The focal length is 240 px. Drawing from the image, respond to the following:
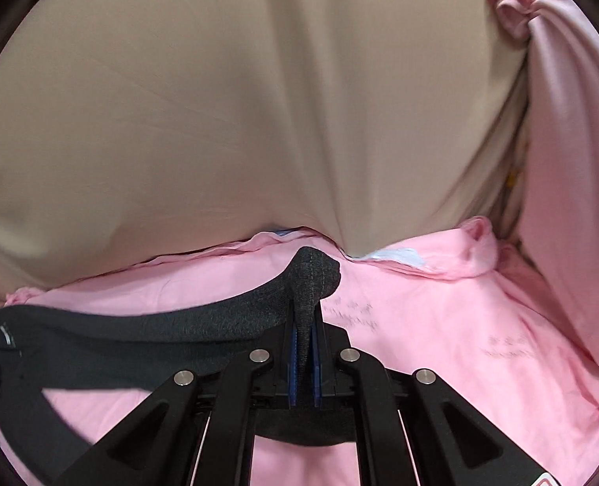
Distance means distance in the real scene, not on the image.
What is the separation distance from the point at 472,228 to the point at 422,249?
0.087 meters

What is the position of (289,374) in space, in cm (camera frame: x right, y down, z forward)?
(-0.4, 4.4, 7.3)

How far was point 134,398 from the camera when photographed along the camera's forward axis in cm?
15.9

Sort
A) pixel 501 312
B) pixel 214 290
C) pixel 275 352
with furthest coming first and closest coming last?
pixel 214 290
pixel 501 312
pixel 275 352

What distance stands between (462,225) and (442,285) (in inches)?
3.70

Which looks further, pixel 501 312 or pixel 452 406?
pixel 501 312

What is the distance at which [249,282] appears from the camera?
27.0cm

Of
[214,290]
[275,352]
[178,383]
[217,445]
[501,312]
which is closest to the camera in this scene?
[217,445]

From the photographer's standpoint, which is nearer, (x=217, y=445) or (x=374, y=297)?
(x=217, y=445)

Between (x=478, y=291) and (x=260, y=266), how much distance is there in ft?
0.835

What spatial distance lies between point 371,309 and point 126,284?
0.359m

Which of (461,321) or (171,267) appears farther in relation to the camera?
(171,267)

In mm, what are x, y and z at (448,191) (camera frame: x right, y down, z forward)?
(168, -60, 235)

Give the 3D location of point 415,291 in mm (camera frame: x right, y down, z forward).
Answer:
(120, 50, 229)

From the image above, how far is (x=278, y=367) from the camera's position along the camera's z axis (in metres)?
0.076

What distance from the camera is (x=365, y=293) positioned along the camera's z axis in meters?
0.238

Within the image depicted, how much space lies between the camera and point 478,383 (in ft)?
0.445

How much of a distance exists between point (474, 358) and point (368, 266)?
155 mm

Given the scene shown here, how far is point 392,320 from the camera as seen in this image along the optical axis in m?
0.208

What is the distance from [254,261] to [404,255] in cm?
17.8

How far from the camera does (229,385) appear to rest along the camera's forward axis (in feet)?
0.210

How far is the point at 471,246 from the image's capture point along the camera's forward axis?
242 millimetres

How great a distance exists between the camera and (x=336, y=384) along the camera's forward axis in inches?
2.72
